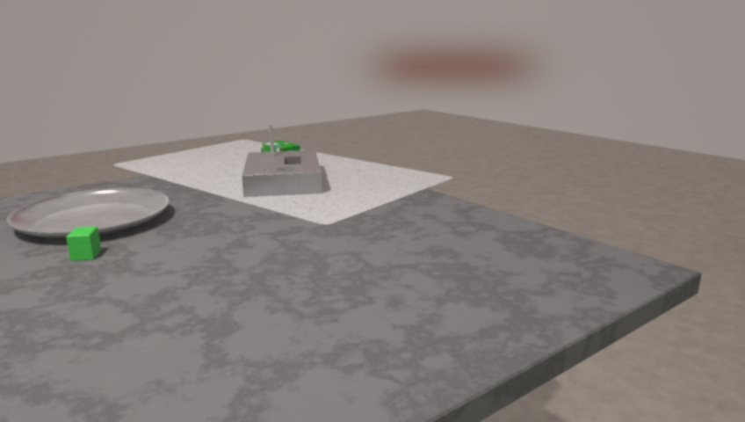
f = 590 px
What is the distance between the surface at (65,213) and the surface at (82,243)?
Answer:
219mm
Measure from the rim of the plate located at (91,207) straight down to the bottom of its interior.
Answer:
18mm
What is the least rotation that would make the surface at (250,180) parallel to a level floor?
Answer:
90 degrees
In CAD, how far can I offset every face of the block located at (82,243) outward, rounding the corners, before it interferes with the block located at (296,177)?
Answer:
273mm
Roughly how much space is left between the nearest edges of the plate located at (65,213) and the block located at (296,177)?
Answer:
122mm
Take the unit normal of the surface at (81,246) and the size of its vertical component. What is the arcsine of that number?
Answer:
0 degrees
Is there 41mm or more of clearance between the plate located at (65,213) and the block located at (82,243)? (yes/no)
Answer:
no
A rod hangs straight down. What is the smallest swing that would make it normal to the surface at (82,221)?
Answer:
0 degrees
